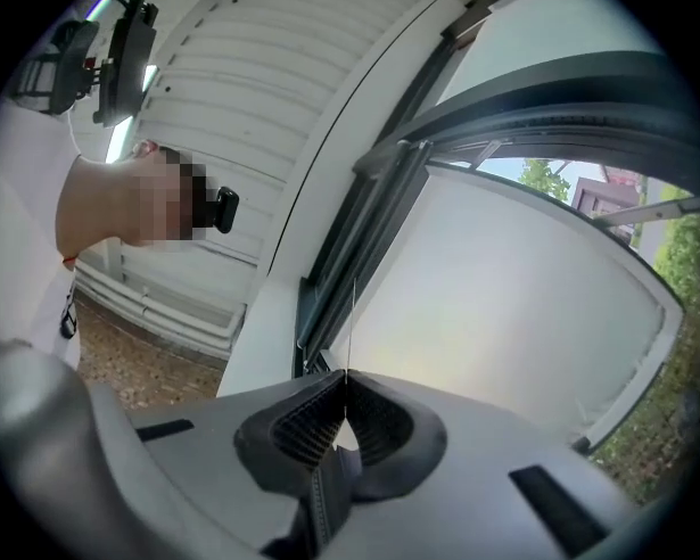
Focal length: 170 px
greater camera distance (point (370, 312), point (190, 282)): point (190, 282)
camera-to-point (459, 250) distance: 400 mm
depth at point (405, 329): 483 mm
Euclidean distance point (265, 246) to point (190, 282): 1030 mm
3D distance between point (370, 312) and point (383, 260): 186 mm
